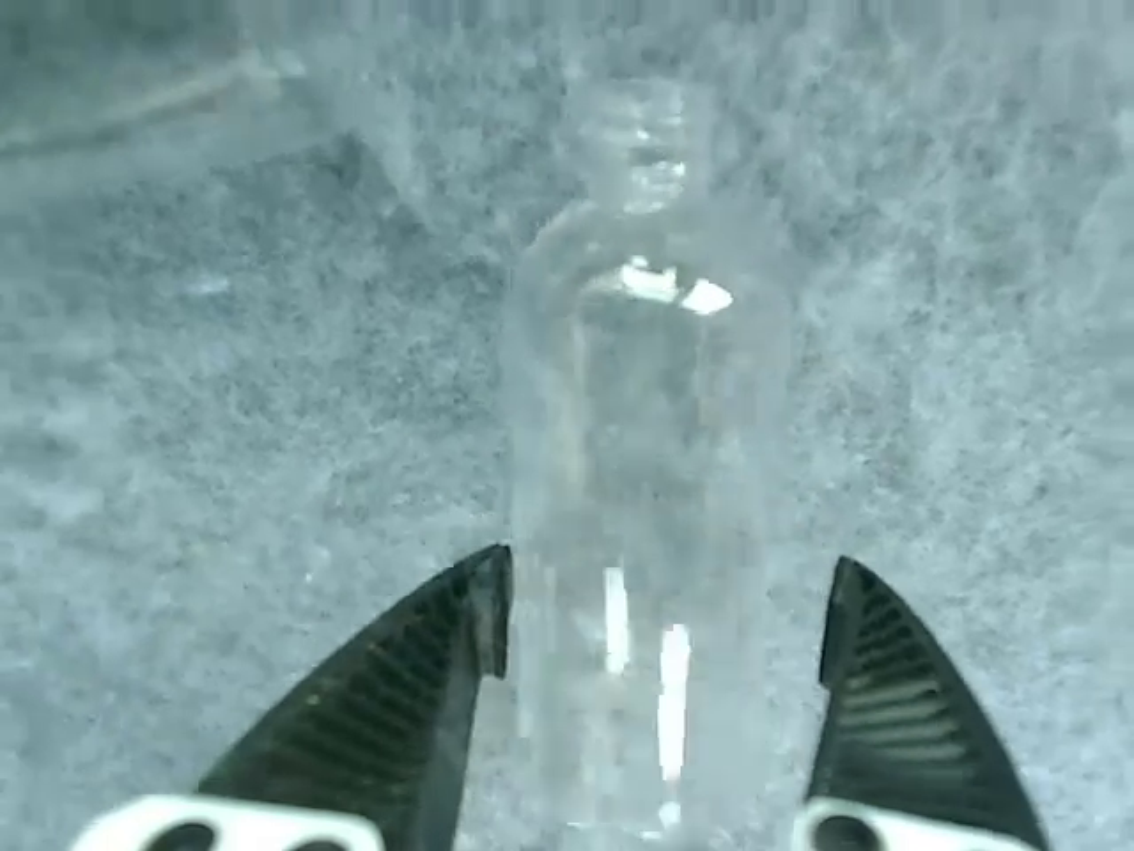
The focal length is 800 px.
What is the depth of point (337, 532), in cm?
15.4
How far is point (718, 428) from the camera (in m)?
0.137
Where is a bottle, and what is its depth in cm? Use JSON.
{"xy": [647, 311], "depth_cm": 13.0}
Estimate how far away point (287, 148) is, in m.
0.131
